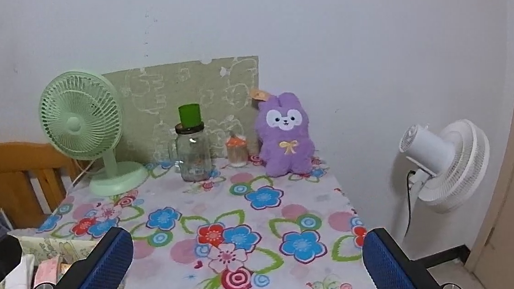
Question: is the purple plush bunny at pixel 281,124 over 7.9 cm wide
Answer yes or no.
Answer: Yes.

Question: What's the distance from my viewpoint to the purple plush bunny at pixel 281,124?
Answer: 69.6 cm from the camera.

Question: Quick one: depth of the green desk fan at pixel 79,106?
Answer: 52.8 cm or so.

